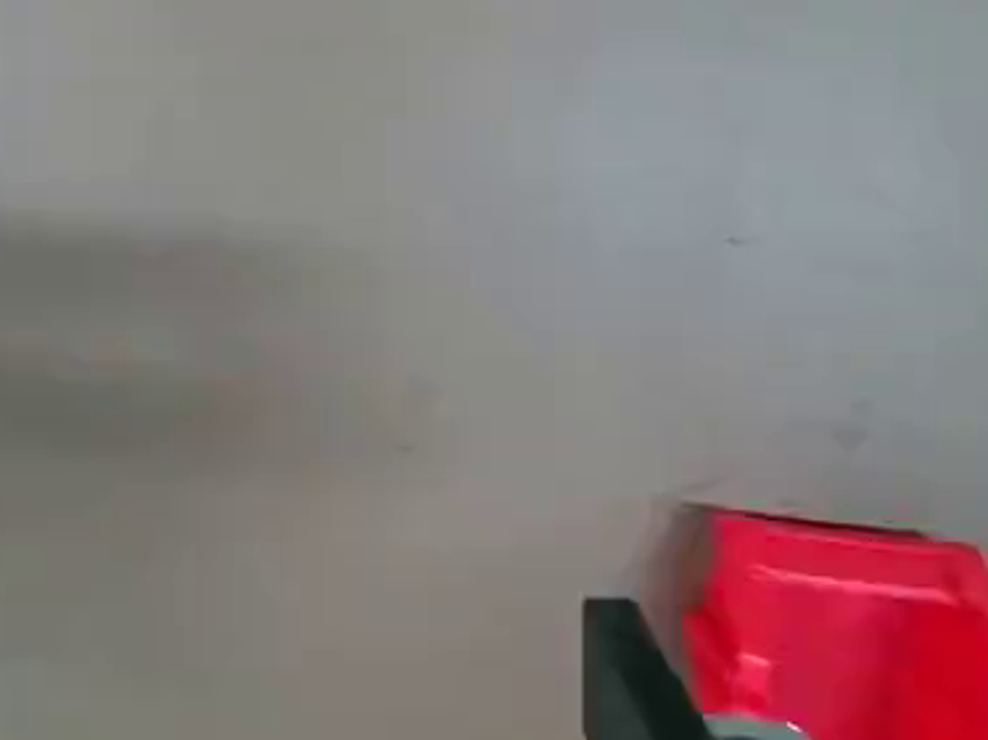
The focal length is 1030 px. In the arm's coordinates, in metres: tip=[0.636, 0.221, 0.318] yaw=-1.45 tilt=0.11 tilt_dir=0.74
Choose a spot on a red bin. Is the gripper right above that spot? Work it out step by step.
Red bin: at (859, 643)
Spot straight below the gripper: (375, 353)
Error right in the picture ≈ 0.213 m
Error up in the picture ≈ -0.128 m
Picture right, in the arm's axes = (cos(yaw), sin(yaw)) = (cos(-1.45), sin(-1.45)) = (0.121, -0.993)
Picture up, in the arm's axes = (-sin(yaw), cos(yaw)) = (0.993, 0.121)
Move = error right × picture right + error up × picture up = 0.213 × (0.121, -0.993) + (-0.128) × (0.993, 0.121) = (-0.101, -0.227) m
New position = tip + move = (0.636, 0.221) + (-0.101, -0.227) = (0.535, -0.006) m
Length of the move = √((-0.101)² + (-0.227)²) = 0.248 m
Lined up (within 0.02 m)? 0.248 ≥ 0.02, so no
